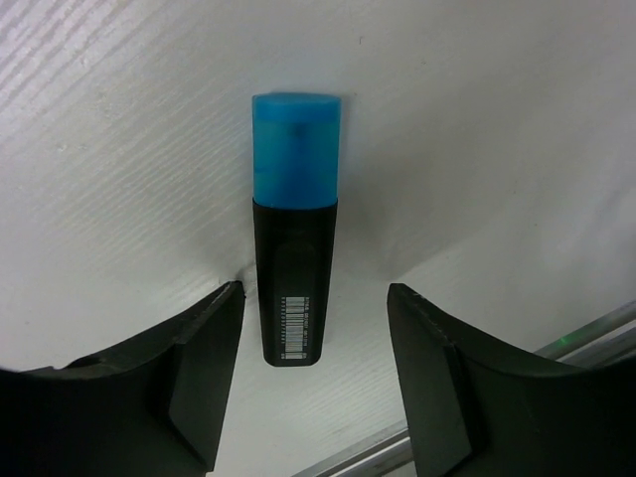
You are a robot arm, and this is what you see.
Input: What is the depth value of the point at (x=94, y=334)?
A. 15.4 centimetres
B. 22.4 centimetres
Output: A
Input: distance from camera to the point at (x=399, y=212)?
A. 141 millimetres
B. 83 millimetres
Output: A
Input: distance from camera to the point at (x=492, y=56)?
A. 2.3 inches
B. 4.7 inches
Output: B
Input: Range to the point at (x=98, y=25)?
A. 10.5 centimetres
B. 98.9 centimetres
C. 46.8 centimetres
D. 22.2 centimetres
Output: A
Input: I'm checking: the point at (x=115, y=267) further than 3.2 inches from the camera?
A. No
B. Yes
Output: B
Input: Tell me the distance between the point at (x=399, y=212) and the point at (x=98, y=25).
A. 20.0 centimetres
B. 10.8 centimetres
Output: B
